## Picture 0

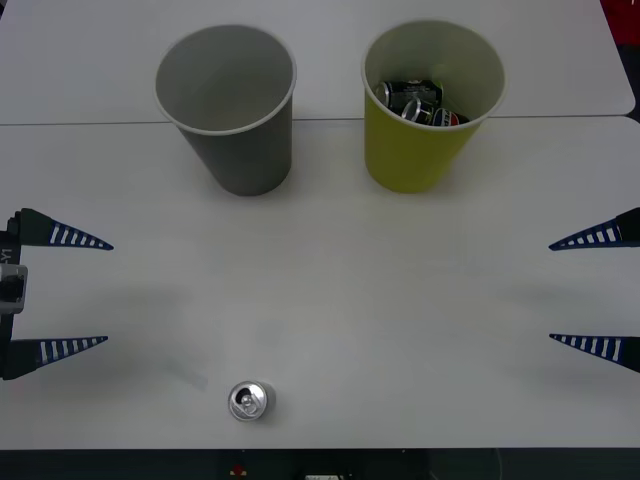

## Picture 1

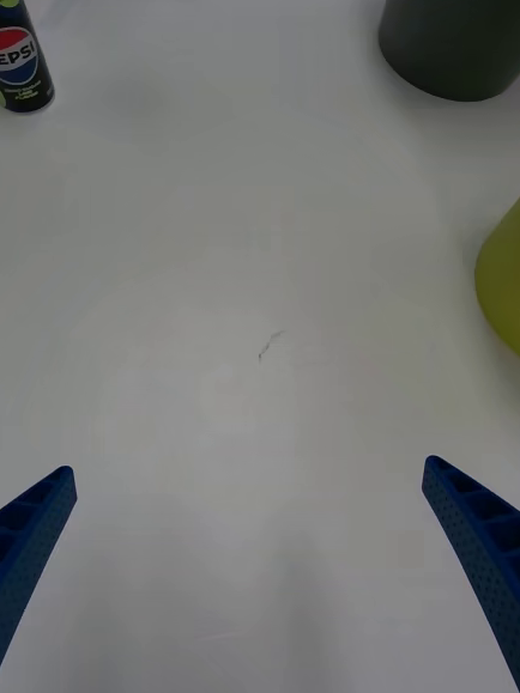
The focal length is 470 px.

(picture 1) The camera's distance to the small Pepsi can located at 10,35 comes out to fourteen inches.
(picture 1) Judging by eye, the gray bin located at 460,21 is sixteen inches from the camera.
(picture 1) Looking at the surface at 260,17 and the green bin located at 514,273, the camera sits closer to the green bin located at 514,273.
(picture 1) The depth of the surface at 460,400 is fourteen inches.
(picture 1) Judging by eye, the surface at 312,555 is twelve inches from the camera.
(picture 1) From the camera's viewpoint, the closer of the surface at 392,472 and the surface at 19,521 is the surface at 19,521.
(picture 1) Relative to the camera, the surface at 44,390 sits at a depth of thirteen inches.
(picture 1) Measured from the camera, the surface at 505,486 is fourteen inches away.
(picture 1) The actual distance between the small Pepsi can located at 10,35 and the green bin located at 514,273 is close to sixteen inches.
